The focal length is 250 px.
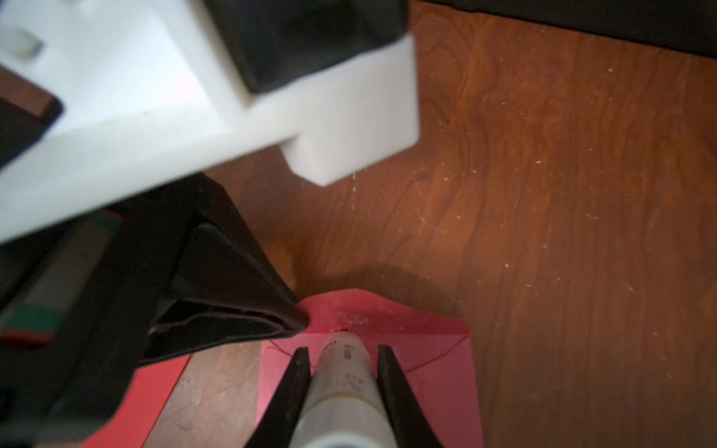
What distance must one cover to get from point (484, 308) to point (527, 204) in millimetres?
62

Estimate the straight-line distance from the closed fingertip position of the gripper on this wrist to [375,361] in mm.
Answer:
37

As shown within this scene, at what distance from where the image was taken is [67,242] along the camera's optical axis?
0.052 metres

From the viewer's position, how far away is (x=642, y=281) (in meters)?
0.131

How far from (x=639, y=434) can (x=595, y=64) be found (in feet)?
0.641

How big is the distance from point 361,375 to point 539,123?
176mm

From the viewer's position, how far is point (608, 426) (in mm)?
117

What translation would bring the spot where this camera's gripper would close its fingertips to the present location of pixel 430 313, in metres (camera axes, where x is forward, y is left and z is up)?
(0.038, -0.044, 0.004)

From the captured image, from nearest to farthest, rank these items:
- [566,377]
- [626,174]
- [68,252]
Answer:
[68,252] < [566,377] < [626,174]

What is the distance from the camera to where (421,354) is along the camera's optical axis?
5.03 inches

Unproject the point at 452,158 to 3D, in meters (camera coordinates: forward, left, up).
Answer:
(0.156, -0.066, 0.036)

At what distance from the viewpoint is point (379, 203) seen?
0.151m

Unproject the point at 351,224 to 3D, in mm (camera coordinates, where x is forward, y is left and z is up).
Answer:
(149, -3, -3)

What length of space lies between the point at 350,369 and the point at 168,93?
76 millimetres

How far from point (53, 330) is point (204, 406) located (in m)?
0.110

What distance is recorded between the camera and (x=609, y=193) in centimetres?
14.3

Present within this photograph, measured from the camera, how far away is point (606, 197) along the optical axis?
14.3 cm

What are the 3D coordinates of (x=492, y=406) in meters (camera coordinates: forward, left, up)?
(0.121, -0.071, -0.084)

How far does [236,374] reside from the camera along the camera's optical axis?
13.2 centimetres

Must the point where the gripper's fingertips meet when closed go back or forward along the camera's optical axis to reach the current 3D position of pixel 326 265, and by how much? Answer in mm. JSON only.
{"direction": "forward", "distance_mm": 48}

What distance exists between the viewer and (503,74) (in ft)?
0.554

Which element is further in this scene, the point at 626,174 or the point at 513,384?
the point at 626,174

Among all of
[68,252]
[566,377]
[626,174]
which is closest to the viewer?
[68,252]

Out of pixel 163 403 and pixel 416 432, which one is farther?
pixel 163 403

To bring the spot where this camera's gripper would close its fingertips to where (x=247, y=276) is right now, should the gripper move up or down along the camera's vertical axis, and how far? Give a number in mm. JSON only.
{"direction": "up", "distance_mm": 31}

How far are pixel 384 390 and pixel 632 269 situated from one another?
156 millimetres

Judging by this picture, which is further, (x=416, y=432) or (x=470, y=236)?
(x=470, y=236)
